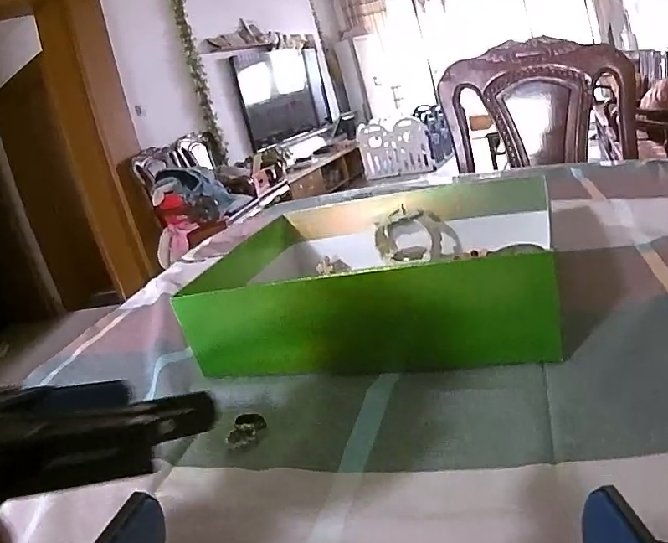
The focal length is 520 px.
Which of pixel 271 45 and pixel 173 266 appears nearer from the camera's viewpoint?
pixel 173 266

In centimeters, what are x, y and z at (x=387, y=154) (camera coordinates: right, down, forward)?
(52.6, -118.6, 510.7)

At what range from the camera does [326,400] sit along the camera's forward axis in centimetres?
32.6

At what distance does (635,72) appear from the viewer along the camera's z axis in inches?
35.88

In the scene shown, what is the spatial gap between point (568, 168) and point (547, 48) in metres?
0.438

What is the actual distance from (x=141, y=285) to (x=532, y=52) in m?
3.068

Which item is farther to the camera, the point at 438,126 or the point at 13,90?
the point at 438,126

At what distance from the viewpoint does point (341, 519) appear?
0.226 meters

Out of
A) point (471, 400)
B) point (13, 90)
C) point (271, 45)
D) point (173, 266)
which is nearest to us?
point (471, 400)

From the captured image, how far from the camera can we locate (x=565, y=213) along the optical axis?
1.679 ft

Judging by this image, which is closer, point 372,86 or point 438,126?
point 438,126

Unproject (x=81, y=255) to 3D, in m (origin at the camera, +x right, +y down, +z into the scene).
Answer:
(-1.990, -0.186, 3.737)

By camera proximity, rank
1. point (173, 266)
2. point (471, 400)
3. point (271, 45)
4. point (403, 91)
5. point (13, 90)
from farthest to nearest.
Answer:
point (403, 91) → point (271, 45) → point (13, 90) → point (173, 266) → point (471, 400)

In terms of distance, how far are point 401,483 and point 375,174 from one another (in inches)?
201.24

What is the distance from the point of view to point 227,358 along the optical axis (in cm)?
38.3

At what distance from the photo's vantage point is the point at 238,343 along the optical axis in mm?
372

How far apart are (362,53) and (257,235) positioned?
601.7cm

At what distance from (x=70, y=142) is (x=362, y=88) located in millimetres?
3820

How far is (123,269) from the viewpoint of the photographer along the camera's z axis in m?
3.438

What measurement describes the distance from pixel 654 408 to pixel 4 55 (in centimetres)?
453.5

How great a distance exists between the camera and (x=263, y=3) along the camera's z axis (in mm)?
4765

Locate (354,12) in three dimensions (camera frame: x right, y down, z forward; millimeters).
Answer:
(189, -3207, 5783)

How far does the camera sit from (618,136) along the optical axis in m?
1.037
